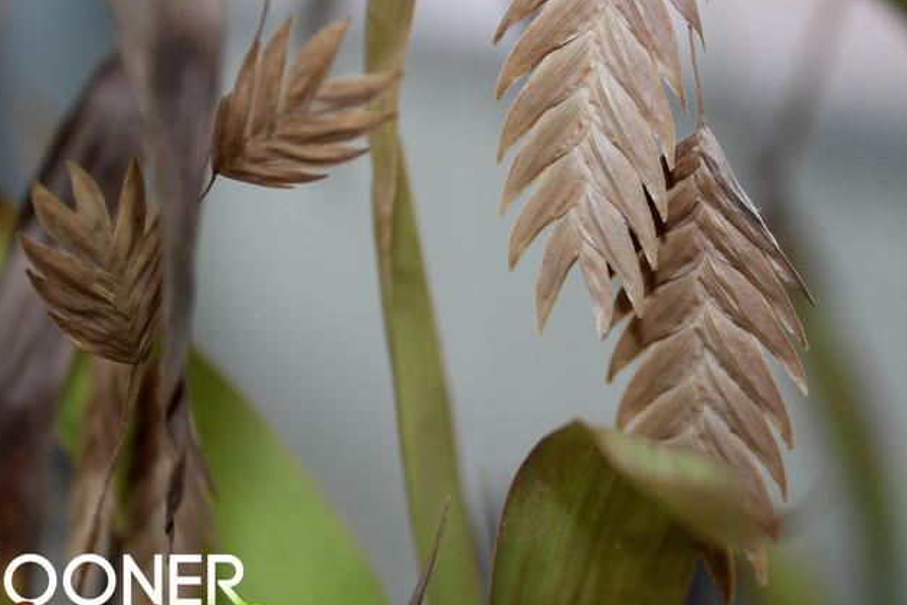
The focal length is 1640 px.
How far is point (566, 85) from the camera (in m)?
0.10
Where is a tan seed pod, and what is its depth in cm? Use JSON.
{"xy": [599, 68], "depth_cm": 10.1}
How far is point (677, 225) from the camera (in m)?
0.10
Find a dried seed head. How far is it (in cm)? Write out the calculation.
Location: (713, 329)
Opposite edges: (704, 130), (756, 566)
Size in pixels = √((756 − 704)² + (566 − 130)²) = 439 px
Real size ≈ 2.7 cm
Distance from the camera = focal length × real size / size in pixels = 1640 × 2.7 / 439 = 10.1 cm
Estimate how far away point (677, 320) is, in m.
0.10
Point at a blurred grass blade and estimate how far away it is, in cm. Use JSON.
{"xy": [416, 303], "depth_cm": 11.8}
